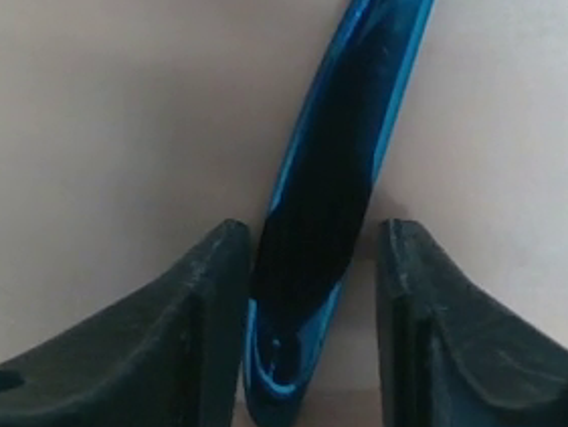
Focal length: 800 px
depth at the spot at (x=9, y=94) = 150 millimeters
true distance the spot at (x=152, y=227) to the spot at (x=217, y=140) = 22 millimeters
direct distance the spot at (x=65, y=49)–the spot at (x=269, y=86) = 38 millimeters
